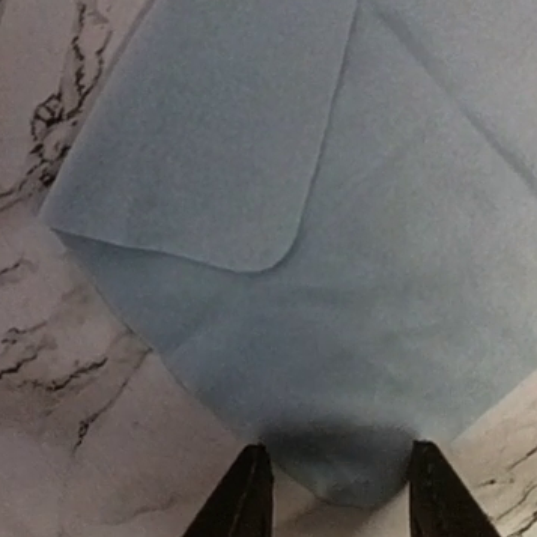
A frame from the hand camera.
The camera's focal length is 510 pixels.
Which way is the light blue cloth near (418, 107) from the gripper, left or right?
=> right
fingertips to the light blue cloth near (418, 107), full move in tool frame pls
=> 1.4 cm to the right, 6.5 cm up, 2.6 cm forward
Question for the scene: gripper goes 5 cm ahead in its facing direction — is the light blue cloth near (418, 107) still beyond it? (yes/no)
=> no
